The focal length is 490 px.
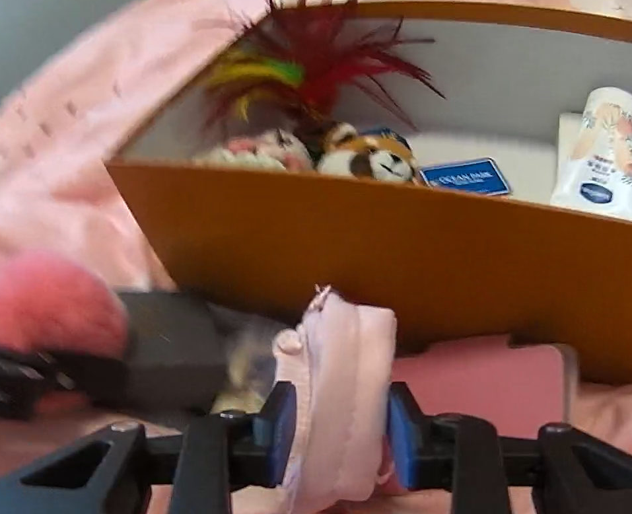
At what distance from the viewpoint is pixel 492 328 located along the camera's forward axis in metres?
0.209

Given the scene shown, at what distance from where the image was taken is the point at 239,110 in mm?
309

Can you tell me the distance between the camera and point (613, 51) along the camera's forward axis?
26.9 centimetres

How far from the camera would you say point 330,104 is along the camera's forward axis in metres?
0.356

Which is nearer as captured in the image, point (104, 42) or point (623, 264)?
point (623, 264)

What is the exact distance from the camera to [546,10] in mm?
273

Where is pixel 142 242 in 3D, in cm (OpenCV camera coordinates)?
(-12.3, -1.1, 33.1)

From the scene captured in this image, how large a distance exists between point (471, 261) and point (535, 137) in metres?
0.216

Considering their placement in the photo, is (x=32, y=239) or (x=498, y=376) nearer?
(x=498, y=376)

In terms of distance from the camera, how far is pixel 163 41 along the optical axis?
22.43 inches

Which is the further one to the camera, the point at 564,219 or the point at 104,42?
the point at 104,42

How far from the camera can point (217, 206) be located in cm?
22.8

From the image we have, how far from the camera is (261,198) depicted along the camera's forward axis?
0.211 meters

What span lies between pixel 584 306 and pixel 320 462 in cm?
12.5

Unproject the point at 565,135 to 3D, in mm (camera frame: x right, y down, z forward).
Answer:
(174, -86, 305)

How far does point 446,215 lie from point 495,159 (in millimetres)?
198

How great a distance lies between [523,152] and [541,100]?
4.3 centimetres

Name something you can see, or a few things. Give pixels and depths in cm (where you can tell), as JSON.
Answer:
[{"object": "flat pink wallet", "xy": [482, 381], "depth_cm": 20.1}, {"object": "black case", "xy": [172, 348], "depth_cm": 24.3}, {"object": "plush toys", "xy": [370, 156], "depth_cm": 29.1}, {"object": "soft pale-pink zip pouch", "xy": [343, 381]}, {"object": "open orange cardboard box", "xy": [416, 256], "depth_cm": 19.7}, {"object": "white tube", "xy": [607, 156], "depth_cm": 26.0}]
